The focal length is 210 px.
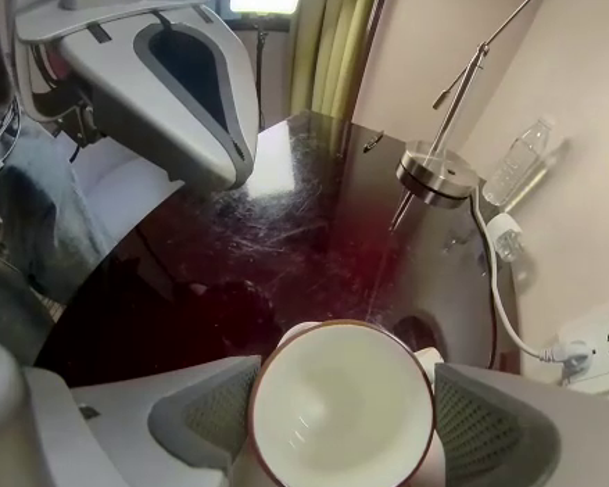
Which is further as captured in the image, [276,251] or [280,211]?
[280,211]

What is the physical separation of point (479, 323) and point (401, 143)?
0.47 meters

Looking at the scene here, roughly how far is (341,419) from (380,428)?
0.86 inches

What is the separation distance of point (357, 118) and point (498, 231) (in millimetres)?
985

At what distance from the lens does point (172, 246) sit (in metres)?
0.25

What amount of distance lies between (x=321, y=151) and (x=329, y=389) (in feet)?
1.34

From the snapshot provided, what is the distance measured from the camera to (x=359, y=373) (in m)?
0.10

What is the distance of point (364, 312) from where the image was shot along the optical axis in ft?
0.68

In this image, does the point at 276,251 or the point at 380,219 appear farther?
the point at 380,219

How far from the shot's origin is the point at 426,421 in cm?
7.1

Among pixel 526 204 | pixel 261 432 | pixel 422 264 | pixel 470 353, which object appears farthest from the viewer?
pixel 526 204

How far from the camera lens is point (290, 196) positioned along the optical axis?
315 millimetres

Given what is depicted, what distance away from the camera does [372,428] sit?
8.4cm

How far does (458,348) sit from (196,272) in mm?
310

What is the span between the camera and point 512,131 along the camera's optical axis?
38.1cm

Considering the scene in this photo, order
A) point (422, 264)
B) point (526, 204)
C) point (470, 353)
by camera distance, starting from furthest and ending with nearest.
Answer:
point (526, 204) > point (422, 264) > point (470, 353)

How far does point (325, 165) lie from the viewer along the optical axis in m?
0.37

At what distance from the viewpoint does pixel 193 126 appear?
0.08 metres

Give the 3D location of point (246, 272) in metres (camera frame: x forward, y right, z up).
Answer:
(0.233, -0.065, -0.032)

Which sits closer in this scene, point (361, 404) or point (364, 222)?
point (361, 404)

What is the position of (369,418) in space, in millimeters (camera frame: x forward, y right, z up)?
(87, 31, -95)

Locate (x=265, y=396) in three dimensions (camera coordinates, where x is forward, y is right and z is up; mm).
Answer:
(91, -22, -76)

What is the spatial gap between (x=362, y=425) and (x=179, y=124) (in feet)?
0.55
